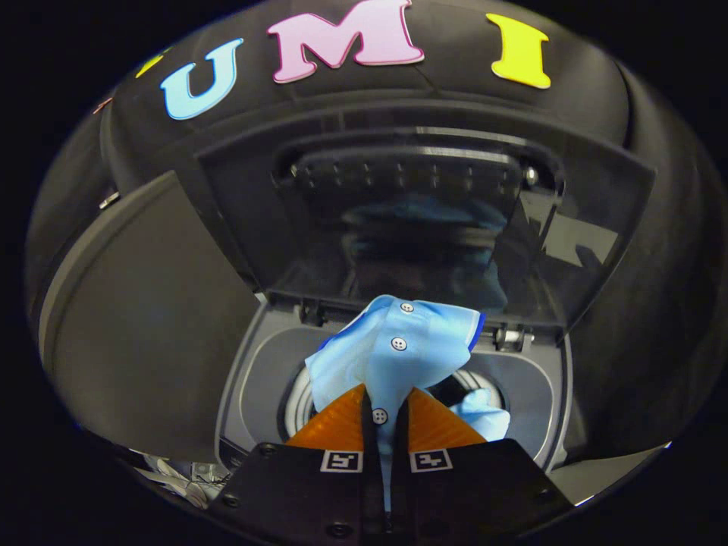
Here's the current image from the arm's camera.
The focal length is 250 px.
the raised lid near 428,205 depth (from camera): 6.3 in
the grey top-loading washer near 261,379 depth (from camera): 10.3 in
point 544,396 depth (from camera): 7.1 in
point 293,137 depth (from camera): 5.6 in
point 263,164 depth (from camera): 6.5 in
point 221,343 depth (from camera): 10.4 in
